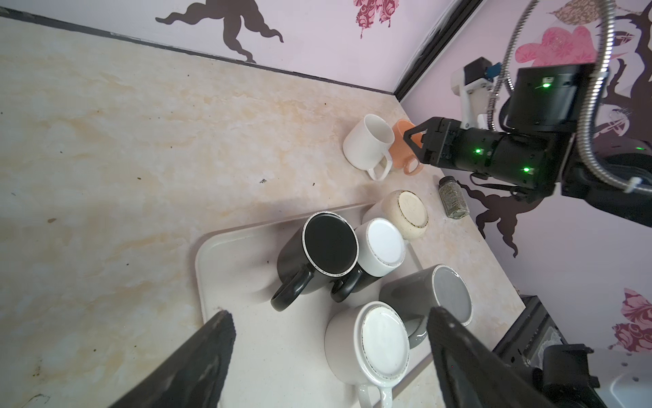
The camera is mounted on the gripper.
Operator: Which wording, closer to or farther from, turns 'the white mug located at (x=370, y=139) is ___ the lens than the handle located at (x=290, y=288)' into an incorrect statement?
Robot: Closer to.
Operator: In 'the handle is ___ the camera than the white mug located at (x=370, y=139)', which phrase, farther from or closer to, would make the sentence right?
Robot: Closer to.
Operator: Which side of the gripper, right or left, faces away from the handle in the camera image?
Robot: Right.
